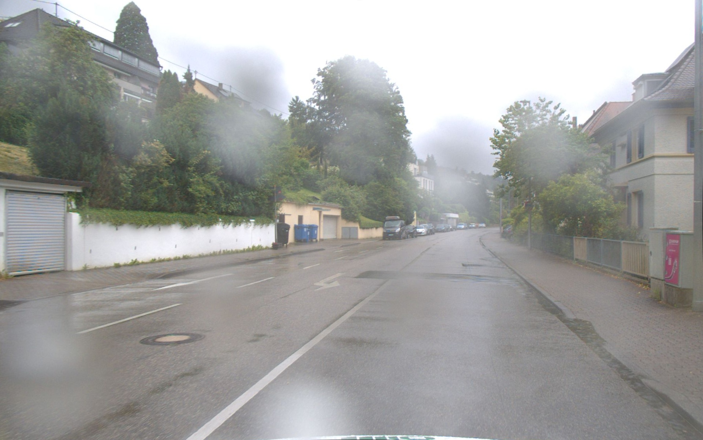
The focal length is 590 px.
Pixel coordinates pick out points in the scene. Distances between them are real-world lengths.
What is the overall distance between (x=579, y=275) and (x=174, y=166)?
52.4 ft

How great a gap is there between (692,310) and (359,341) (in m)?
6.30

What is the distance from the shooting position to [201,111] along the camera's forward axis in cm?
3516

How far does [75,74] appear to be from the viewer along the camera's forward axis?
23.4 metres

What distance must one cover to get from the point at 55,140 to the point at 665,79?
27.6 meters

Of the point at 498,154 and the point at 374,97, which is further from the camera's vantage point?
the point at 374,97

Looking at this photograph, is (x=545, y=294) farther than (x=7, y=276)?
No

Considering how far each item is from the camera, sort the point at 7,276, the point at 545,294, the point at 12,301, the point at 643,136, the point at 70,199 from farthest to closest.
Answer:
the point at 643,136
the point at 70,199
the point at 7,276
the point at 545,294
the point at 12,301

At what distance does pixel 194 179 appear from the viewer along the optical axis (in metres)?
24.7

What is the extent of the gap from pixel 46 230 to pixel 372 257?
43.9 feet

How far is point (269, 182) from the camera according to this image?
33581mm

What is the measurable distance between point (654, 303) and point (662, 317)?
1.54 meters

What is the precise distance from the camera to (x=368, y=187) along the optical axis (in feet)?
242

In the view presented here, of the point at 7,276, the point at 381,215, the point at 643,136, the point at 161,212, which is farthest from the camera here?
the point at 381,215

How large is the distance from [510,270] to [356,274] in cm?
629

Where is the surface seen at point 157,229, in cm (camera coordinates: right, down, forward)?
(-750, 47, 2216)

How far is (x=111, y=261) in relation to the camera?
19343 mm

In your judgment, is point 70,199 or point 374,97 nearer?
point 70,199

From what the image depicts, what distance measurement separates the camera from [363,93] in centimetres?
7488

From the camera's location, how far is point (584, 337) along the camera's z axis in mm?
8387

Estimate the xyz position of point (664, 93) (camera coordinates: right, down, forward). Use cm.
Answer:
(1326, -505, 2557)

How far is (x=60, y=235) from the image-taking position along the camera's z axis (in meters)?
17.3

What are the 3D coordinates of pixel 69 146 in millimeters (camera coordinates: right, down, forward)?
(-8697, -2028, 17887)
